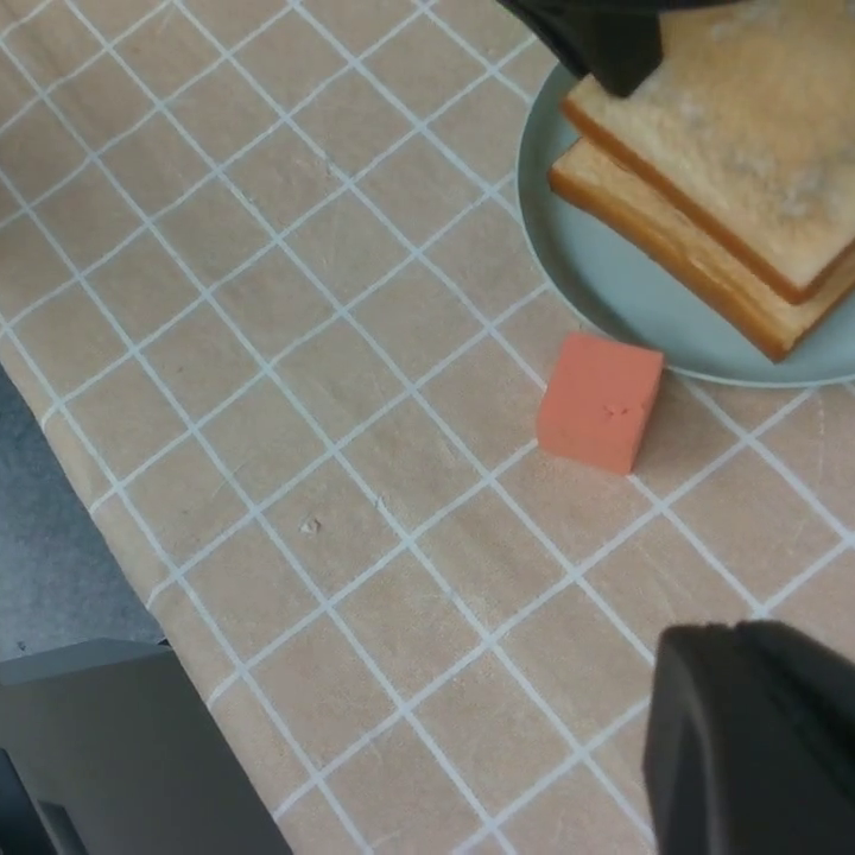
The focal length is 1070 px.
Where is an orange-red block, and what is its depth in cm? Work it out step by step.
Location: (605, 378)
Edges: (579, 461), (616, 342)
Size in pixels = √((616 - 579)² + (461 - 342)²) = 125 px
Real size ≈ 4.4 cm
Depth = focal length × real size / size in pixels = 1070 × 4.4 / 125 = 37.7 cm
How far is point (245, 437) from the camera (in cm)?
43.8
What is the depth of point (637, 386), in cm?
37.3
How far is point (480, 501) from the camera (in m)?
0.407
